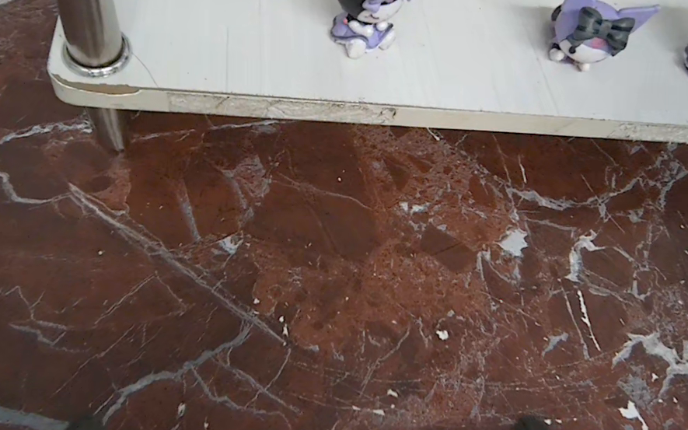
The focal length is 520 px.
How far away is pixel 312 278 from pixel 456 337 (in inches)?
3.27

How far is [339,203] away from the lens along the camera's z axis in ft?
1.032

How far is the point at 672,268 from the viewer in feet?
1.164

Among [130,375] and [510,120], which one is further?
[510,120]

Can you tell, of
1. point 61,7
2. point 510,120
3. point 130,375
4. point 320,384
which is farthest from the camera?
point 510,120

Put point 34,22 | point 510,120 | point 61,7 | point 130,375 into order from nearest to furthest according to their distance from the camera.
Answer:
point 61,7
point 130,375
point 510,120
point 34,22

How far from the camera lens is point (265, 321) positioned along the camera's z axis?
273 mm

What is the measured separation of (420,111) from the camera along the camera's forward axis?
0.277 meters

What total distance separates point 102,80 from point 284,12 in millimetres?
104

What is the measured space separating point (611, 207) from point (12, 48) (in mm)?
399

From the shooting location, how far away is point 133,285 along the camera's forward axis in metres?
0.264

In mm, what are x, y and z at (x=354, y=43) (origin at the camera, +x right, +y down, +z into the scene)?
(5, -85, 270)

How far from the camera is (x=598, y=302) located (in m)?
0.329

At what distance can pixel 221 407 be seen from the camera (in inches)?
9.90

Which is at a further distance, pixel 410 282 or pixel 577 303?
pixel 577 303

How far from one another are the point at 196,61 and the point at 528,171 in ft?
0.755

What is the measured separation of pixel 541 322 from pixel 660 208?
0.448 ft

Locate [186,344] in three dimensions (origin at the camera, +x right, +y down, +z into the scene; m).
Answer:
(-0.077, 0.058, 0.258)

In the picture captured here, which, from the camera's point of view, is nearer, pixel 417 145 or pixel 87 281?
pixel 87 281

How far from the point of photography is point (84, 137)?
291mm

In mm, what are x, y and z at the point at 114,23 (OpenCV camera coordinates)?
(-104, -81, 223)

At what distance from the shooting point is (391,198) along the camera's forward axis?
0.325m

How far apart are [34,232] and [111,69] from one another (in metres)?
0.091
